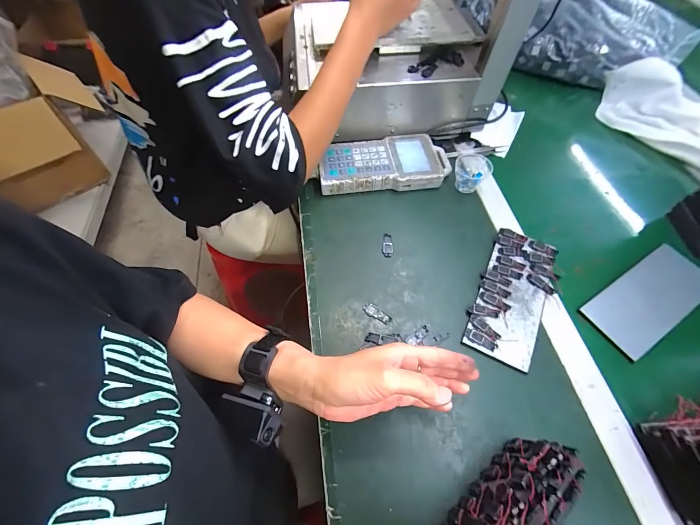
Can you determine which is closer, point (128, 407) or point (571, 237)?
point (128, 407)

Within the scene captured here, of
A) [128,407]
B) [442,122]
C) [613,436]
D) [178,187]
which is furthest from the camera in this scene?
[178,187]

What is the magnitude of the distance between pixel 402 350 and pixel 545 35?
0.730 meters

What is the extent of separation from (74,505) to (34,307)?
0.118m

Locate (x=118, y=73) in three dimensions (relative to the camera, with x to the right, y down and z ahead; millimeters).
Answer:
(-347, -283, 445)

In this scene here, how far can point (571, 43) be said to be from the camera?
2.046 feet

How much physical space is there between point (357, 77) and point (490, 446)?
51.0 centimetres

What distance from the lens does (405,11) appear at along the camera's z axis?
463 mm

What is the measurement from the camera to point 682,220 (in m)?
0.456

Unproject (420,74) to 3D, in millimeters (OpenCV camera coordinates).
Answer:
(109, -292, 462)

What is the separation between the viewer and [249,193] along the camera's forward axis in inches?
23.60

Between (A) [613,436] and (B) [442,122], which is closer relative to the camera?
(A) [613,436]

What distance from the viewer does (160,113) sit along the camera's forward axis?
481mm

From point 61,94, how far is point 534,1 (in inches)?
50.51

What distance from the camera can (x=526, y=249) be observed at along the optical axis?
435 mm

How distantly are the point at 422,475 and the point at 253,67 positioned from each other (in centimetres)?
50.8

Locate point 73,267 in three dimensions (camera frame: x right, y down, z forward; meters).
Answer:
(-0.205, 0.004, 0.220)

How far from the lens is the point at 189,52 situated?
0.347 m

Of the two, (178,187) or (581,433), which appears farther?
(178,187)

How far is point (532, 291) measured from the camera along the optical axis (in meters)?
0.402

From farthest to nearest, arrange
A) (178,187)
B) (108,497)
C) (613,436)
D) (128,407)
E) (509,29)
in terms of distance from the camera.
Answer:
(178,187) → (509,29) → (613,436) → (128,407) → (108,497)

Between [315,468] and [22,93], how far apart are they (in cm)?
131.3

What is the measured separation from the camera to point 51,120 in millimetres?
886
